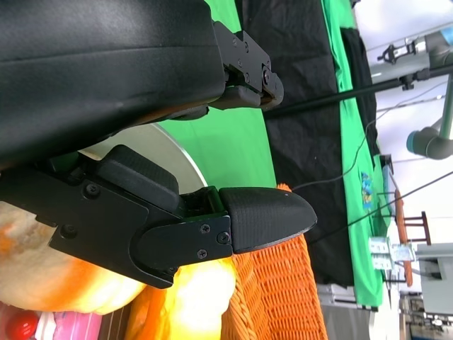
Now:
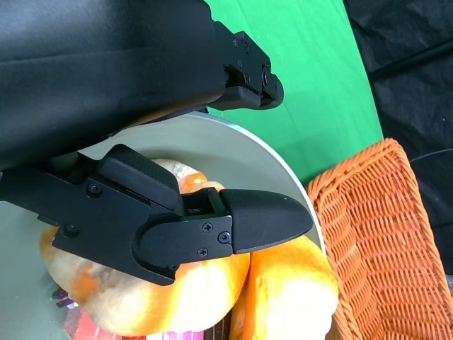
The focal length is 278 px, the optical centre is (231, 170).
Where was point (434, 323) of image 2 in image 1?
[308, 330]
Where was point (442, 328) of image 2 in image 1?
[313, 333]
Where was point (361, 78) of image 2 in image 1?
[259, 123]
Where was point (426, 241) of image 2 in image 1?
[305, 266]
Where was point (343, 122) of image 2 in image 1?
[245, 162]
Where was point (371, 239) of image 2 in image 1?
[265, 265]
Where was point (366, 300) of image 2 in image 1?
[260, 318]
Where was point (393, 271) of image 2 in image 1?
[281, 291]
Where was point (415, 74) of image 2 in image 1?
[296, 118]
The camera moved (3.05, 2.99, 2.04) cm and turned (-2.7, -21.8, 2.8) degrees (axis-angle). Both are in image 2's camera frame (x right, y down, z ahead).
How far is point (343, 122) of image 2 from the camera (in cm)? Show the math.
Same point in image 1: (245, 162)
Lens distortion: small
Without the rotation = (245, 162) rotated by (2.7, 21.8, -2.8) degrees = (358, 144)
Parallax in y = 144 - 122 = 22 px
Pixels from centre = 144 - 170 = -26 px
Depth = (focal length * move down - pixels from centre * move ahead) / parallax = (278 * 2.99 - (-26) * 2.04) / 22 = (831.22 - (-53.04)) / 22 = 884.26 / 22 = 40.2 cm
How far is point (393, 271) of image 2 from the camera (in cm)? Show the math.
Same point in image 1: (281, 291)
Lens distortion: small
Without the rotation = (281, 291) rotated by (2.7, 21.8, -2.8) degrees = (409, 288)
Parallax in y = 288 - 271 = 17 px
Pixels from centre = 288 - 170 = 118 px
Depth = (focal length * move down - pixels from centre * move ahead) / parallax = (278 * 2.99 - 118 * 2.04) / 17 = (831.22 - 240.72) / 17 = 590.5 / 17 = 34.7 cm
